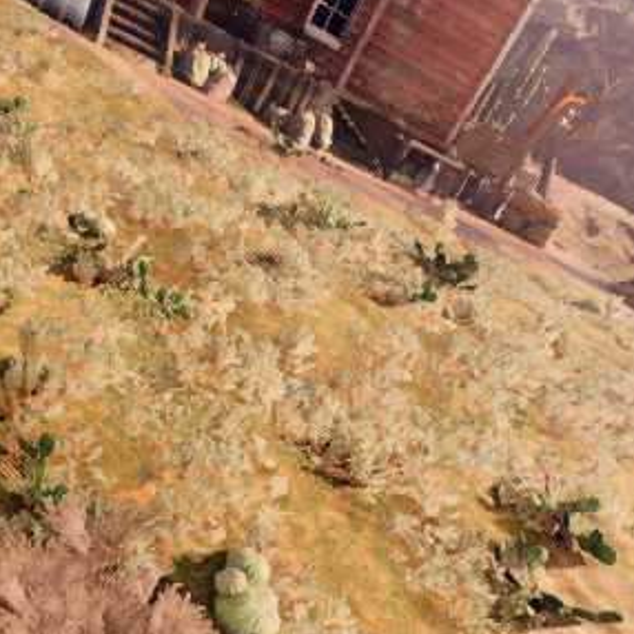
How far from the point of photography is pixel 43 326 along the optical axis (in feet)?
16.9

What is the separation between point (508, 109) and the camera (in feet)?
92.0

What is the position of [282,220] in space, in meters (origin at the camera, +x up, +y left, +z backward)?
(1.08, 0.46, -8.51)

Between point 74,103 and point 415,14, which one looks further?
point 415,14

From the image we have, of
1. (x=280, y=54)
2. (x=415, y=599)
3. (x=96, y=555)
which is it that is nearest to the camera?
(x=96, y=555)

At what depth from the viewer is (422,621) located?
4.82 metres

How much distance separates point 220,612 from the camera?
3.80 meters

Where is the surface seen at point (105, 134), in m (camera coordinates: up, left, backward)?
(2.10, 2.49, -8.20)

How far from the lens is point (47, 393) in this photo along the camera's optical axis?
4337mm

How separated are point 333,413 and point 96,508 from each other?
2.78 m

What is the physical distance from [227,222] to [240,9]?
876cm

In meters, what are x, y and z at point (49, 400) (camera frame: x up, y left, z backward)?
(-0.57, 1.86, -4.66)

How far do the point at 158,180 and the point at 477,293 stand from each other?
13.8ft

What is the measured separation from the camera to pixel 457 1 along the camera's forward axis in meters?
16.8

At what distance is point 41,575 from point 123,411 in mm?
1735

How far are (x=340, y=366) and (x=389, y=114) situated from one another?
11.6 metres

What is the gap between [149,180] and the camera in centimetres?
790

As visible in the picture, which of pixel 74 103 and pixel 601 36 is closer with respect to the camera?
pixel 74 103

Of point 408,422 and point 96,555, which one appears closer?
point 96,555

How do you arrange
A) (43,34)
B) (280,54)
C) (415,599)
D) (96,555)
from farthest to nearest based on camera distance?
(280,54)
(43,34)
(415,599)
(96,555)

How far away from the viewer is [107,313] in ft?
18.5

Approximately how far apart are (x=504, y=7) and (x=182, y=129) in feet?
34.2

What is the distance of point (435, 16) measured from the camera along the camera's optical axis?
16.8m
